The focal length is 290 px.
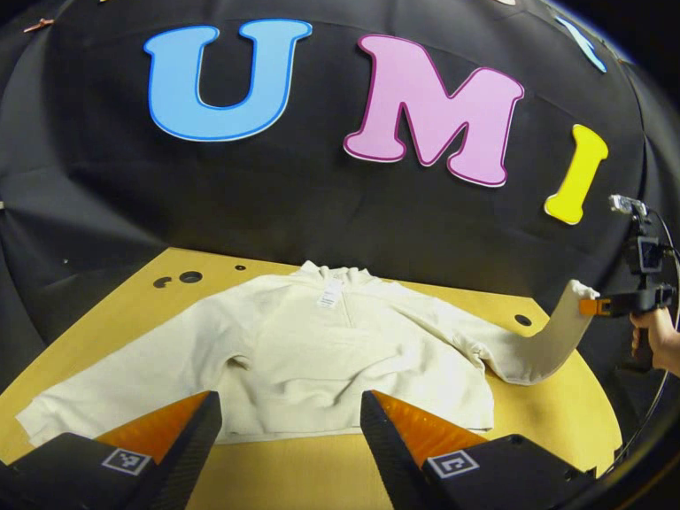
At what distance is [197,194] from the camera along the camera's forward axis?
22.40 inches

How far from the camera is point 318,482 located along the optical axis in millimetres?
215

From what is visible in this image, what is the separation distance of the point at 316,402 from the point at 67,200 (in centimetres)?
77.9

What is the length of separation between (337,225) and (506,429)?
0.564 metres

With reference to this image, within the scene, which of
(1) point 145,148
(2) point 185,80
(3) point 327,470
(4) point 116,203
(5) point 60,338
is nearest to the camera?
(3) point 327,470

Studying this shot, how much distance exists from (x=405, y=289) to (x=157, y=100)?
74.1cm

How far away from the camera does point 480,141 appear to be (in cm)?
47.6

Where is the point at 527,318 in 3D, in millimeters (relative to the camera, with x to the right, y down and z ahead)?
(528, 183, 643)

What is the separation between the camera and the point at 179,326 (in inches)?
17.05

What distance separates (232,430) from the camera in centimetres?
25.9

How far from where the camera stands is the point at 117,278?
639 millimetres

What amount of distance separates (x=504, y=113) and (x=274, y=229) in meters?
0.596

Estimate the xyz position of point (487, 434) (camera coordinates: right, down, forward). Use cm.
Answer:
(23.5, 28.8, 29.6)

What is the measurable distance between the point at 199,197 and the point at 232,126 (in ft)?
0.697

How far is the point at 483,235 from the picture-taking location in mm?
620

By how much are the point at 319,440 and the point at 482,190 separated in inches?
23.37

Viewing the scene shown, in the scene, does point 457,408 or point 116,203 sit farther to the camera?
point 116,203

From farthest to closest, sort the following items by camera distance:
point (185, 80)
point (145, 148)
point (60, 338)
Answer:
point (145, 148) → point (185, 80) → point (60, 338)

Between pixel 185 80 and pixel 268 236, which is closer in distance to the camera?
pixel 185 80

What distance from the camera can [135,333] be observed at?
15.23 inches

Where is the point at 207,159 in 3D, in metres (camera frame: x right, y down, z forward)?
(-0.266, -0.231, 0.513)

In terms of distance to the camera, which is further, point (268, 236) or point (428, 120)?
point (268, 236)

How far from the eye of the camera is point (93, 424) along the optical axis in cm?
18.7
